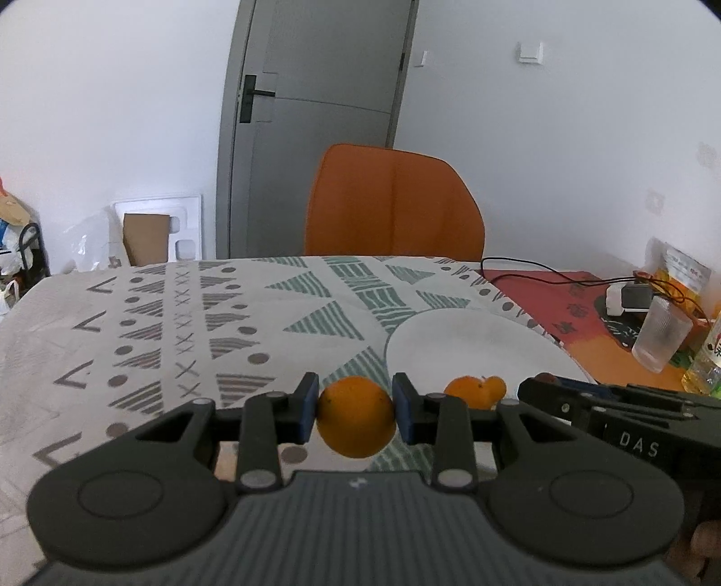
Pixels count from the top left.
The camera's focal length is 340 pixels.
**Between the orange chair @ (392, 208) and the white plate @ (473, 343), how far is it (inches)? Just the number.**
21.3

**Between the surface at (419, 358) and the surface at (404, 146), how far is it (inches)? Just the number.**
60.4

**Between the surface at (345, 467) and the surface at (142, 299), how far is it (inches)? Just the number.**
11.5

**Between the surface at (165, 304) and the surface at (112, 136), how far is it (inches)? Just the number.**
55.7

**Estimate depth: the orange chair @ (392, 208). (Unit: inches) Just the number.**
31.5

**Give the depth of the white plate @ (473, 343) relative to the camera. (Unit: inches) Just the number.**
13.1

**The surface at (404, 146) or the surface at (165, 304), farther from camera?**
surface at (404, 146)

